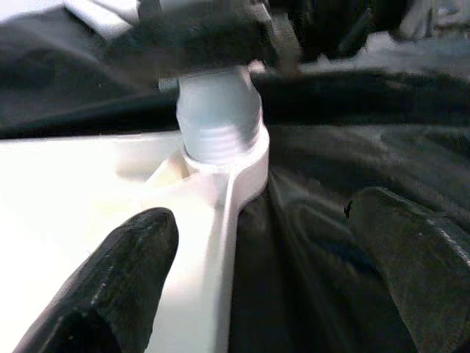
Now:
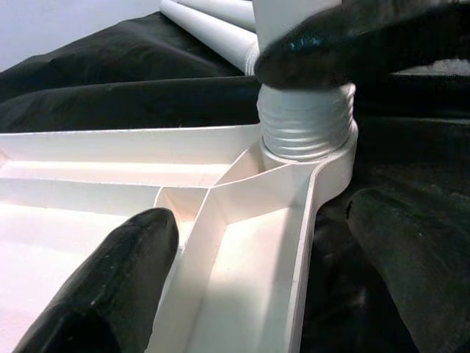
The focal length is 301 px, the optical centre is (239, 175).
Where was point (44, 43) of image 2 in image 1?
out of view
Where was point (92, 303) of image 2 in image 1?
on the gripper
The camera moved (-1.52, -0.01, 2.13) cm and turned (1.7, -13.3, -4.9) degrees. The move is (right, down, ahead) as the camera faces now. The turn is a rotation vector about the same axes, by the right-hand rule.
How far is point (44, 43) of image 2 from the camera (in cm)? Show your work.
Same point in image 1: out of view, so can't triangulate
Estimated depth ≈ 46.0 cm
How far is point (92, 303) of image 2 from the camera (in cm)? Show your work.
Same point in image 1: it moves with the camera, so can't triangulate
Estimated depth ≈ 5.7 cm
